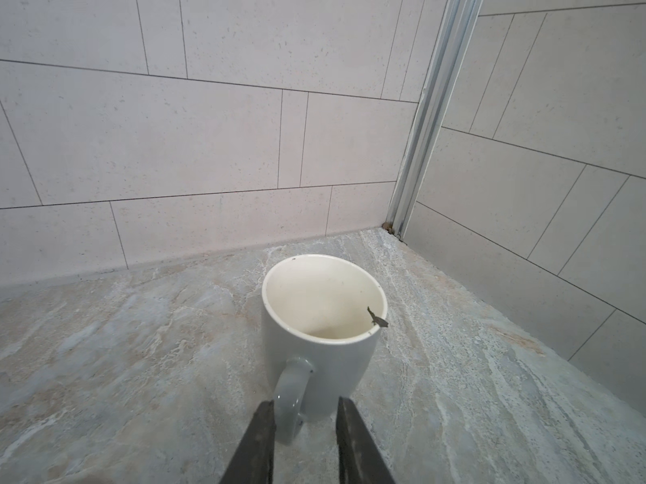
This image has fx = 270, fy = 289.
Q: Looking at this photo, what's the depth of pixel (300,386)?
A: It's roughly 13 centimeters from the lens.
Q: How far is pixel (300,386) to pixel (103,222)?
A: 32 centimeters or so.
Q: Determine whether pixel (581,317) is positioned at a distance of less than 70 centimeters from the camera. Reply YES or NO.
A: YES
